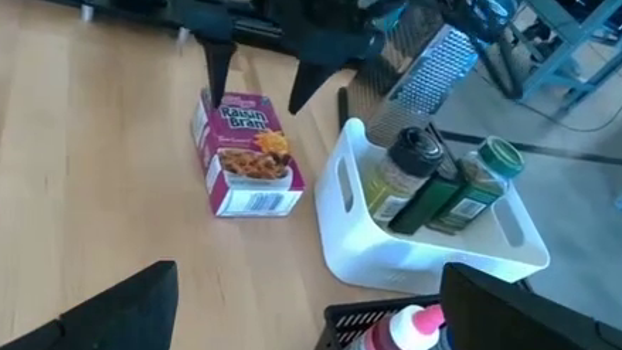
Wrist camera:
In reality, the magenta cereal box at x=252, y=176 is 82 mm wide.
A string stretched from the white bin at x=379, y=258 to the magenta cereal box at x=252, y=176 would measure 124 mm.
